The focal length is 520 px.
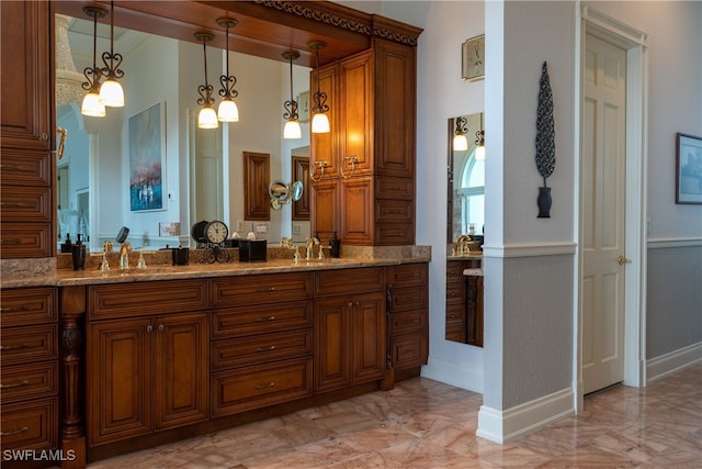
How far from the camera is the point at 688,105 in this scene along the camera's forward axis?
14.2 feet

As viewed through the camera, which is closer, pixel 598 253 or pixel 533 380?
pixel 533 380

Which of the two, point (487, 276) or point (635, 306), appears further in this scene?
point (635, 306)

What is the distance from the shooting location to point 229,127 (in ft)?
12.2

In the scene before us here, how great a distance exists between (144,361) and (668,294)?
3.87 metres

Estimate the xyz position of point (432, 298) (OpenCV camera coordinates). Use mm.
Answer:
(624, 486, 3982)

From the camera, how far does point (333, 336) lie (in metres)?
3.37

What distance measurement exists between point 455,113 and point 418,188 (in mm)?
618

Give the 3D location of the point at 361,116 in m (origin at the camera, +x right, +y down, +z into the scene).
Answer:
(0.08, -0.86, 3.81)

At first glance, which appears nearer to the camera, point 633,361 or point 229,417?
point 229,417

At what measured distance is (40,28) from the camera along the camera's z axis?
247cm

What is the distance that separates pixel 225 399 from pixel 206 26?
7.47 feet

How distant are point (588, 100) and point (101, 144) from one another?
10.5 feet

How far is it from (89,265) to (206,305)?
780mm

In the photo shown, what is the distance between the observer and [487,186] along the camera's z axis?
292cm

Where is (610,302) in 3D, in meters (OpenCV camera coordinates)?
(1.84, 0.48, 3.70)

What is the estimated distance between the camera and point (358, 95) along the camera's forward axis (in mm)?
3838

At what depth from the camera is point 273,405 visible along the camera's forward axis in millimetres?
3150

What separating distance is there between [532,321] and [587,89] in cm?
161

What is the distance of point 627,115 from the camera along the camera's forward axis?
379 cm

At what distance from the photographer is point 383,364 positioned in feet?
12.0
